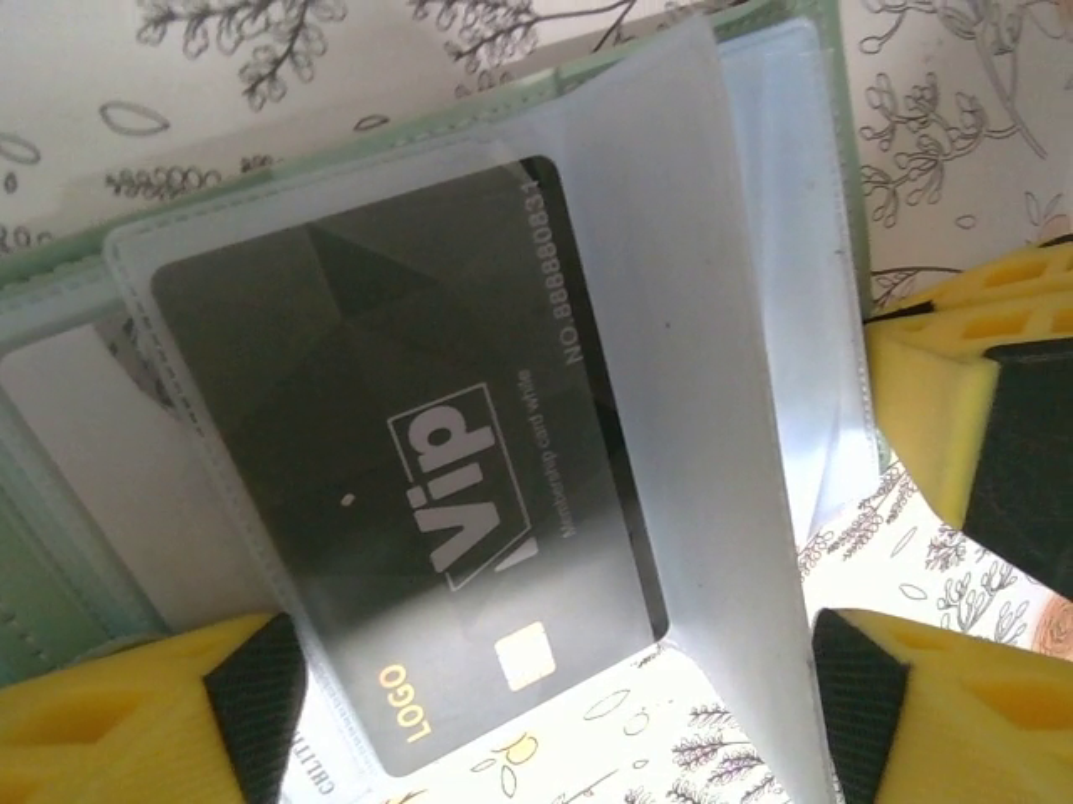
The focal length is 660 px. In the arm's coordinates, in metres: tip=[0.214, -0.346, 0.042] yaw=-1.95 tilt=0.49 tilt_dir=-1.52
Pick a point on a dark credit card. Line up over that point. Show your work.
Dark credit card: pixel (419, 486)
Where the gripper would land: (511, 590)
Offset right in the picture ≈ -0.014 m
Offset up in the picture ≈ 0.021 m
Picture right, in the arm's axes = (cos(yaw), sin(yaw)) = (cos(-1.95), sin(-1.95)) = (-0.370, -0.929)
Picture up, in the arm's axes = (-sin(yaw), cos(yaw)) = (0.929, -0.370)
Move = offset right × picture right + offset up × picture up = -0.014 × (-0.370, -0.929) + 0.021 × (0.929, -0.370) = (0.025, 0.005) m
Target = tip + move = (0.214, -0.346) + (0.025, 0.005) = (0.239, -0.341) m
Length of the move = √(0.025² + 0.005²) = 0.025 m
Lined up already (within 0.02 m)? 0.025 ≥ 0.02, so no
